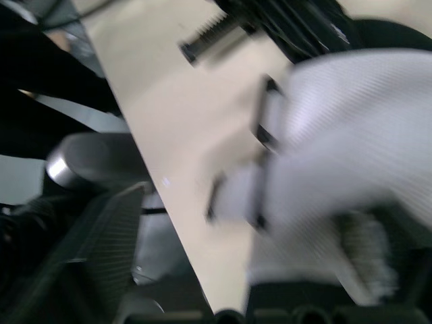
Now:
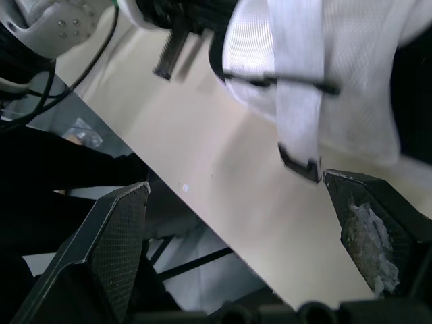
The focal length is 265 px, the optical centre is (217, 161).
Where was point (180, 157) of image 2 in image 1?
[176, 147]
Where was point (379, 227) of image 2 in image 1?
on the gripper
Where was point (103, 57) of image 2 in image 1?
out of view
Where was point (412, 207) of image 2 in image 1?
on the gripper
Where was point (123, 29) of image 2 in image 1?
out of view
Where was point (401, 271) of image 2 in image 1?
on the gripper
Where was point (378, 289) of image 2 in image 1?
on the gripper
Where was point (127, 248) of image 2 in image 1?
on the gripper
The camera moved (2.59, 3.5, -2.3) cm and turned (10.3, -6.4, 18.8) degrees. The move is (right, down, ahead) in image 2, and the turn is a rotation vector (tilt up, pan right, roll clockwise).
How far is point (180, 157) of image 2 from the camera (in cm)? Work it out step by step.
Same point in image 1: (176, 147)
Lens distortion: small
Corrected for the turn = (176, 147) rotated by (-10.3, 6.4, -18.8) degrees = (211, 203)
Parallax in y = 203 - 157 = 46 px
Pixels from centre = 203 - 161 = 42 px
Depth = (focal length * move down - pixels from centre * move ahead) / parallax = (265 * 3.5 - 42 * (-2.3)) / 46 = (927.5 - (-96.6)) / 46 = 1024.1 / 46 = 22.3 cm
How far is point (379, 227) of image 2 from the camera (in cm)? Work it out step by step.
Same point in image 1: it moves with the camera, so can't triangulate
Estimated depth: about 7.0 cm
